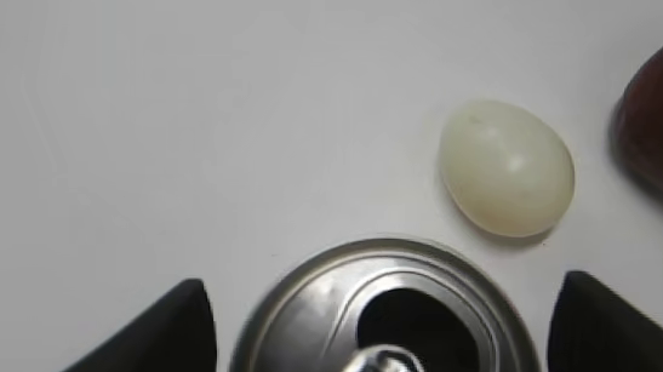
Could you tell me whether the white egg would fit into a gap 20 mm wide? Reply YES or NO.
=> NO
